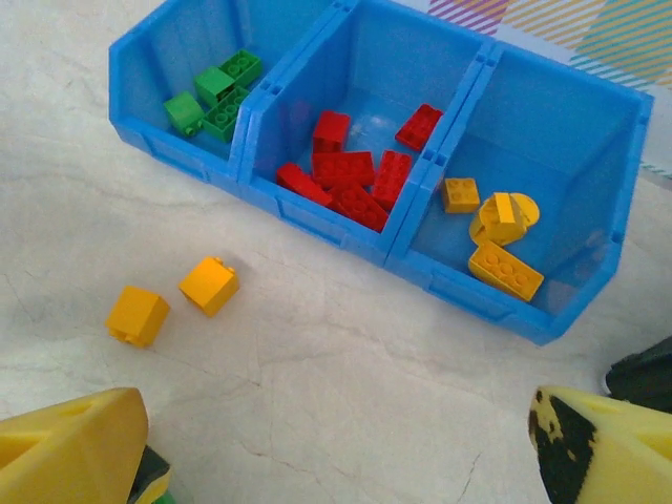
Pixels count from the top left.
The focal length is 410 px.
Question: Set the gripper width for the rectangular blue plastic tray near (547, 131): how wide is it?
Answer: about 15.1 cm

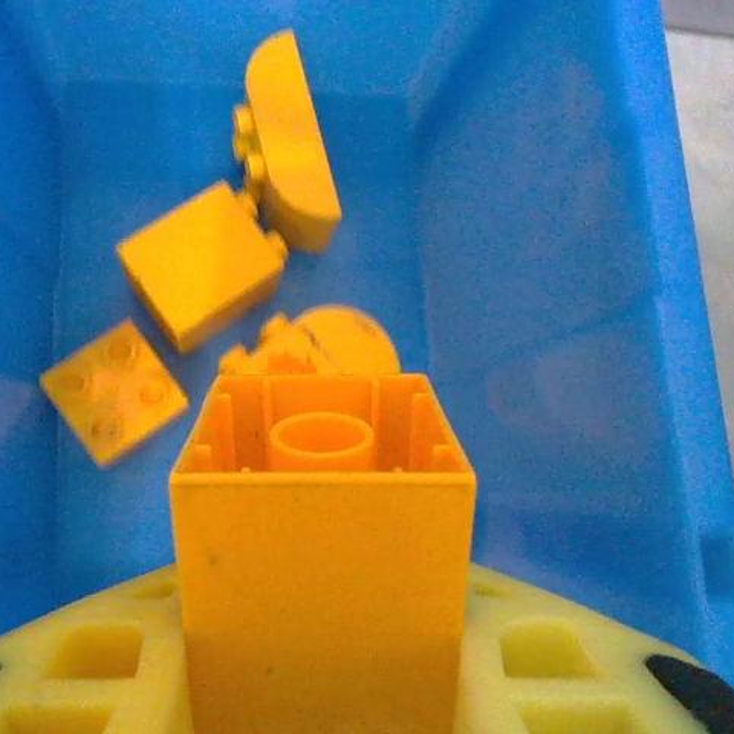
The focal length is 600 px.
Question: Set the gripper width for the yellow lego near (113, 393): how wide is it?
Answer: about 3.1 cm

